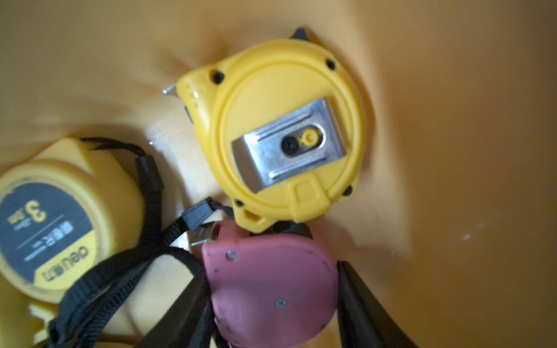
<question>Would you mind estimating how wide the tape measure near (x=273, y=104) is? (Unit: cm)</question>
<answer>Probably around 5.7 cm.</answer>
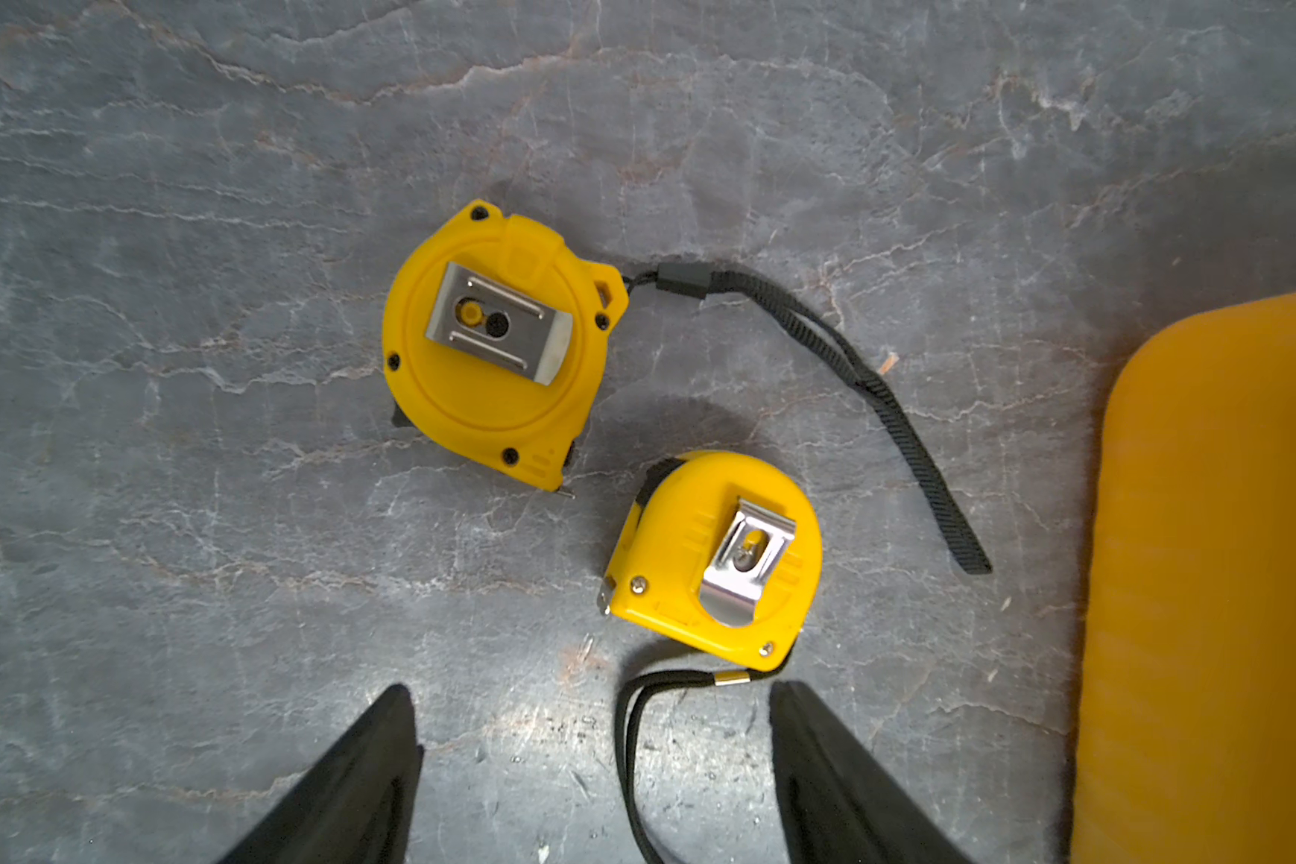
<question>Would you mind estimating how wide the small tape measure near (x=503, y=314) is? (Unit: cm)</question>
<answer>Probably around 5.8 cm.</answer>
